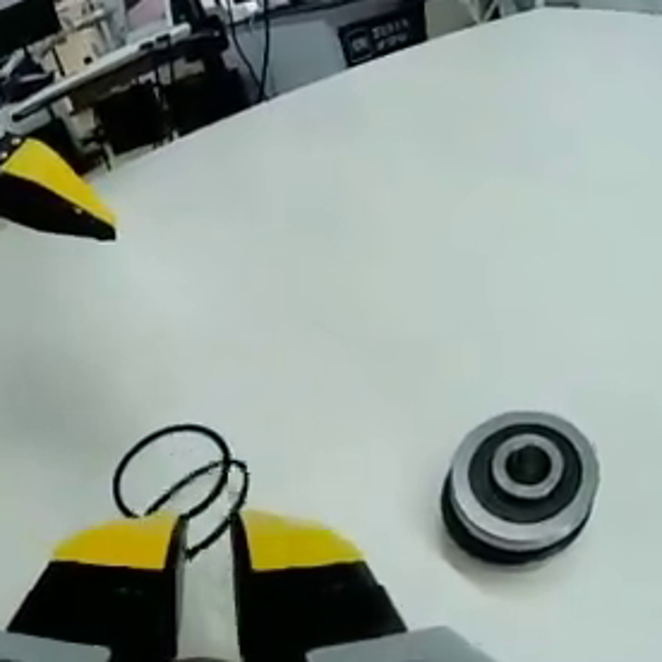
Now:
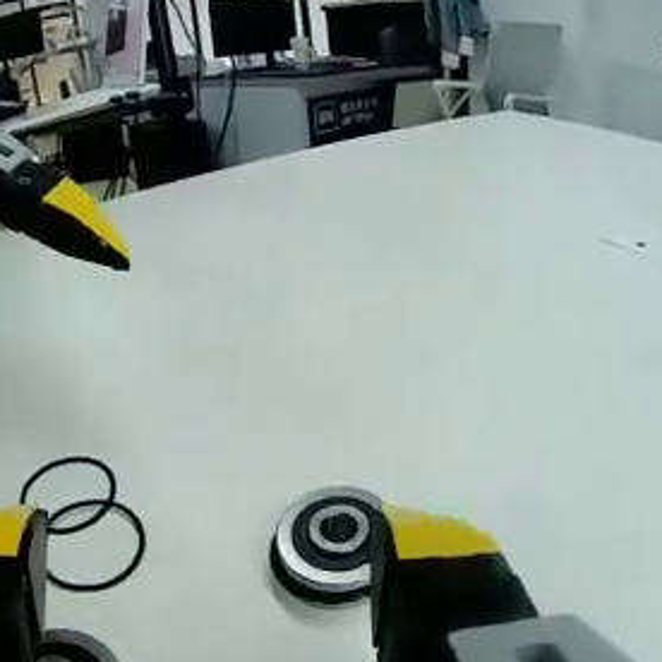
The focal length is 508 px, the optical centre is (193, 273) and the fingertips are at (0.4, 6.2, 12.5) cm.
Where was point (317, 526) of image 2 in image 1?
[502, 466]
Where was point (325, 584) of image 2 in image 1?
[518, 541]
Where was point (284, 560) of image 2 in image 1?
[464, 515]
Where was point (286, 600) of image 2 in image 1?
[470, 568]
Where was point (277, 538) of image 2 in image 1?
[451, 488]
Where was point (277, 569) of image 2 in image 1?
[454, 529]
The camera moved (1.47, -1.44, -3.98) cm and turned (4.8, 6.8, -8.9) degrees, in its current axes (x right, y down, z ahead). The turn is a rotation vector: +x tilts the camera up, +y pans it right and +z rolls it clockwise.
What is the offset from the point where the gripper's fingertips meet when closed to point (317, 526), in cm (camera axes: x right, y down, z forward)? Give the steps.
Same point in image 1: (502, 466)
Lens distortion: too large to triangulate
Estimated depth: about 14.5 cm
Right of the camera: about 4.0 cm
Down from the camera: about 8.1 cm
From the fingertips = (right, down, depth) - fingertips = (4.0, 8.1, 14.5) - (0.4, 6.2, 12.5) = (3.6, 1.9, 2.0) cm
If I closed now, would that point be between the fingertips? no
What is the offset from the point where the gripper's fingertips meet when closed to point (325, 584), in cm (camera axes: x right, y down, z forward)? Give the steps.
Same point in image 1: (518, 541)
Lens distortion: too large to triangulate
Estimated depth: about 12.9 cm
Right of the camera: about 4.0 cm
Down from the camera: about 9.4 cm
From the fingertips = (right, down, depth) - fingertips = (4.0, 9.4, 12.9) - (0.4, 6.2, 12.5) = (3.6, 3.2, 0.4) cm
If I closed now, would that point be between the fingertips? no
